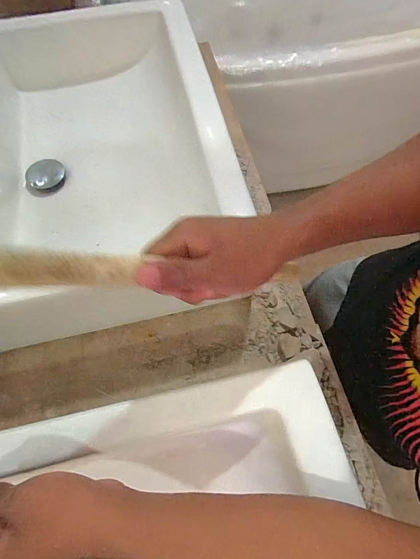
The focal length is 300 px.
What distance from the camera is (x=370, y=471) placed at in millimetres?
382

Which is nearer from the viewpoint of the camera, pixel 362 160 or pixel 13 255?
pixel 13 255

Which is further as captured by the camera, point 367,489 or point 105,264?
point 367,489

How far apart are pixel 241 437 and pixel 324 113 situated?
1313mm

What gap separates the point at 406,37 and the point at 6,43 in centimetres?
122.8

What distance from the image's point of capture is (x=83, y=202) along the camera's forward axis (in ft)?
1.680

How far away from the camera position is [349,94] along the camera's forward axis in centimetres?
116.6

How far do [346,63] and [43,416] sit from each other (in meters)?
1.317

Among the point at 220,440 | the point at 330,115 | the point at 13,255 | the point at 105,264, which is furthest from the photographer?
the point at 330,115

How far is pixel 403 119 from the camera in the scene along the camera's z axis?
135.2cm

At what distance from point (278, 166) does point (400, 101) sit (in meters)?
0.543

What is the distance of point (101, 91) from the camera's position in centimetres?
60.8

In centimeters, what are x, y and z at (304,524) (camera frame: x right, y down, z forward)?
(6.7, 17.2, 21.4)

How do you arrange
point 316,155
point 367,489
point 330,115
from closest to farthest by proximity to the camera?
point 367,489 < point 330,115 < point 316,155

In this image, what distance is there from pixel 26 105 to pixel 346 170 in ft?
4.584

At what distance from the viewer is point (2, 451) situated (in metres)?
0.262

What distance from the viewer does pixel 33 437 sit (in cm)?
26.7

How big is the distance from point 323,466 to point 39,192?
0.565 metres

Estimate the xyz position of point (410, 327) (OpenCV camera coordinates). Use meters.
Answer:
(0.220, 0.052, 0.333)

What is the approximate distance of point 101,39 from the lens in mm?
602

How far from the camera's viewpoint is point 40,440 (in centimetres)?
26.6

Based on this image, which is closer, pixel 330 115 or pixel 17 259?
pixel 17 259

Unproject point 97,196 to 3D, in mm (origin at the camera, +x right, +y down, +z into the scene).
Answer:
(-190, -141, 513)
